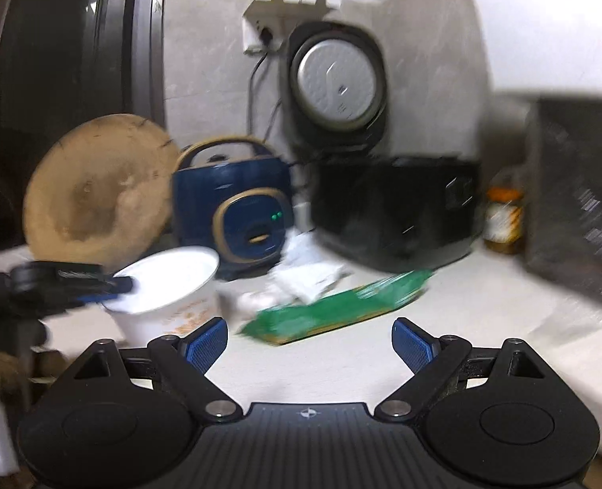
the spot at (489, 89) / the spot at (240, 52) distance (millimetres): 555
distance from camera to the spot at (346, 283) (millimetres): 419
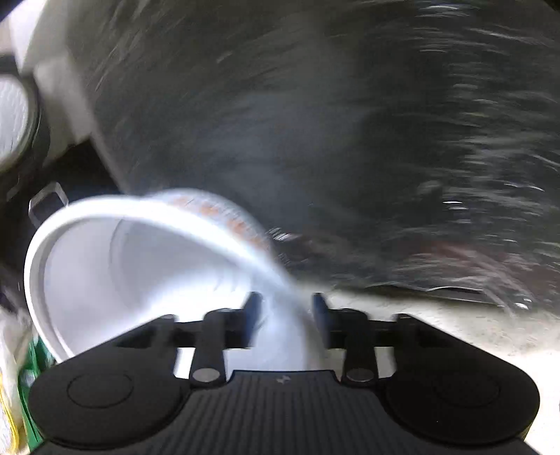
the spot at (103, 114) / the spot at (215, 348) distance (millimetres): 236
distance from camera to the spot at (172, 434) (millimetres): 34
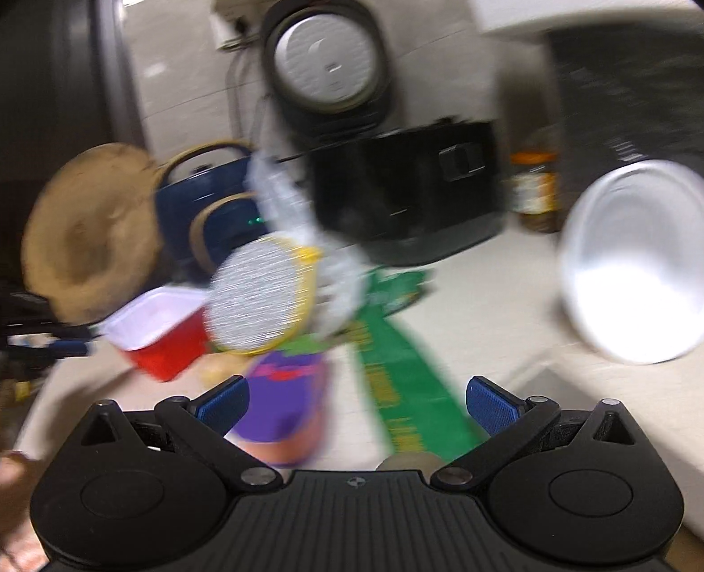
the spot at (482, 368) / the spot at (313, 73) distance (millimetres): 603
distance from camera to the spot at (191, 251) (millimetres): 412
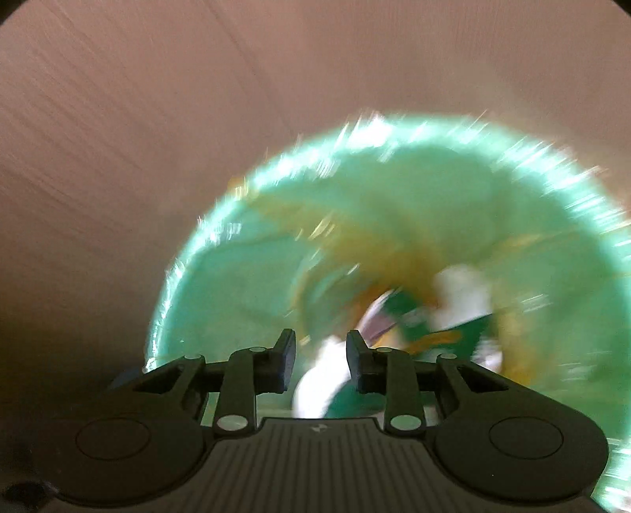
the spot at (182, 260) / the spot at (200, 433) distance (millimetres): 148
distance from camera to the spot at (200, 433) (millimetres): 48
